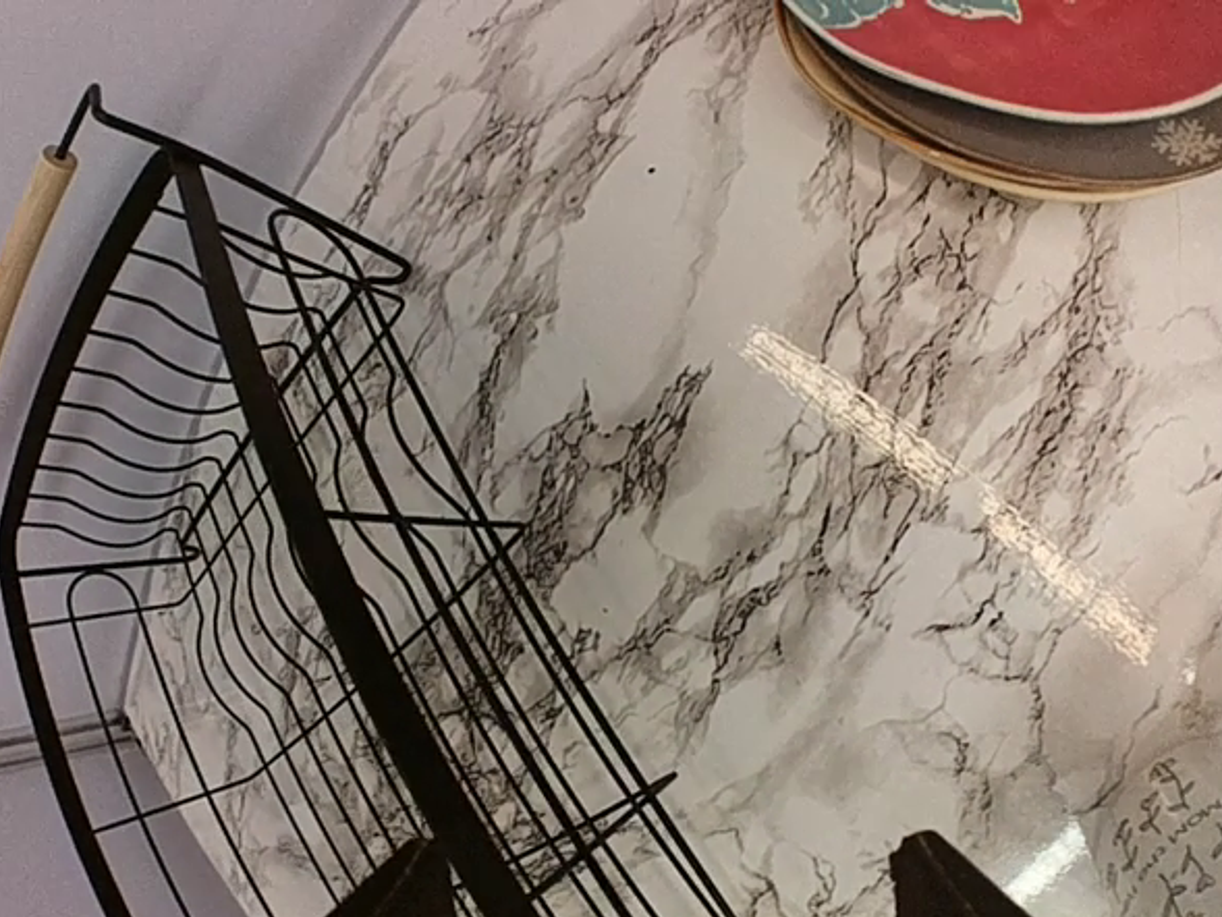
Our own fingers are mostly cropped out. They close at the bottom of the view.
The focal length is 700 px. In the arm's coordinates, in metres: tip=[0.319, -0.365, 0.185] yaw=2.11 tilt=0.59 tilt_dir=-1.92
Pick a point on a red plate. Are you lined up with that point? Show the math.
Red plate: at (1057, 61)
Spot straight below the gripper: (858, 661)
Gap right in the image ≈ 0.092 m
Gap up in the image ≈ 0.204 m
Image right, in the arm's axes = (cos(yaw), sin(yaw)) = (cos(2.11), sin(2.11)) = (-0.513, 0.858)
Image up, in the arm's axes = (-sin(yaw), cos(yaw)) = (-0.858, -0.513)
Move = gap right × image right + gap up × image up = 0.092 × (-0.513, 0.858) + 0.204 × (-0.858, -0.513) = (-0.222, -0.026) m
New position = tip + move = (0.319, -0.365) + (-0.222, -0.026) = (0.097, -0.391) m
Length of the move = √((-0.222)² + (-0.026)²) = 0.224 m
Lined up (within 0.02 m)? 0.224 ≥ 0.02, so no
